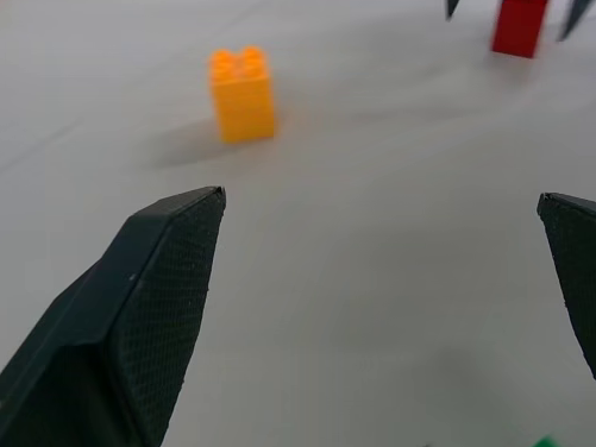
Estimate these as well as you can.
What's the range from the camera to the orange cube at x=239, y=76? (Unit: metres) ~0.247 m
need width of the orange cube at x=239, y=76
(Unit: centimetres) ~3.1 cm
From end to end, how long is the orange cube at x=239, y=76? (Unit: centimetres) ~4.7 cm
